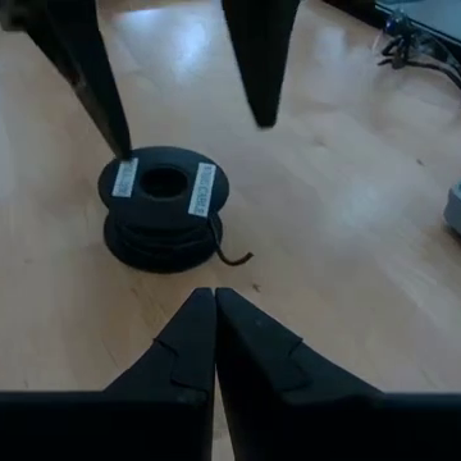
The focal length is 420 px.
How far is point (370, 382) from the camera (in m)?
0.177
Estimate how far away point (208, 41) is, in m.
0.444
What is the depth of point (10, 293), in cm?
20.4
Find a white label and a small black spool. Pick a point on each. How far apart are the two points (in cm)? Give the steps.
White label: pixel (205, 174), depth ≈ 22.2 cm
Small black spool: pixel (163, 238), depth ≈ 20.5 cm
Gap in the image plane ≈ 4.0 cm
Depth gap = 22.2 - 20.5 = 1.7 cm
Total distance = √(gap in the image plane² + depth gap²) = √(4.0² + 1.7²) = 4.3 cm
